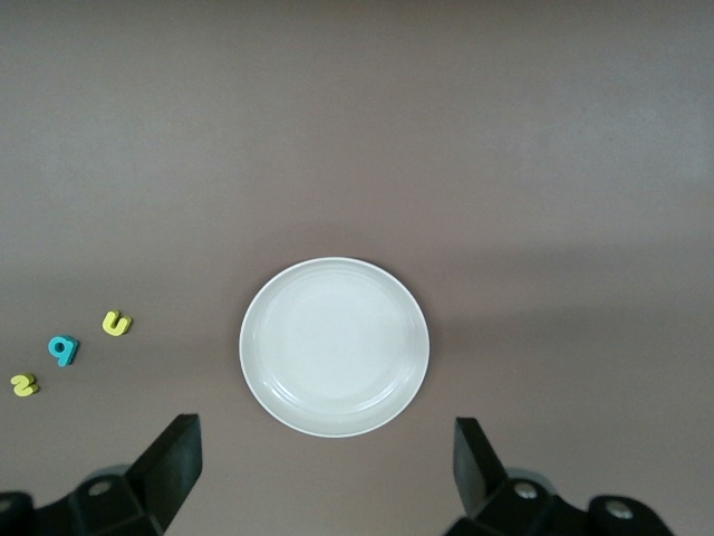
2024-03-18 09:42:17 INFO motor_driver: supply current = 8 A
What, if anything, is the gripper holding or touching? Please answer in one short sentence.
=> The gripper is not holding anything.
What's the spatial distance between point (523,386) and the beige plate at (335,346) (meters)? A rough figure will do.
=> About 0.22 m
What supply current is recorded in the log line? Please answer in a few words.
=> 8 A
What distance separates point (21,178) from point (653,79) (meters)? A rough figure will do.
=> About 0.65 m
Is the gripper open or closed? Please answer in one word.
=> Open
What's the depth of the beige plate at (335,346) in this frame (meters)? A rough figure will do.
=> About 0.47 m
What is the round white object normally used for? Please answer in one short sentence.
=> It is normally used for serving food.
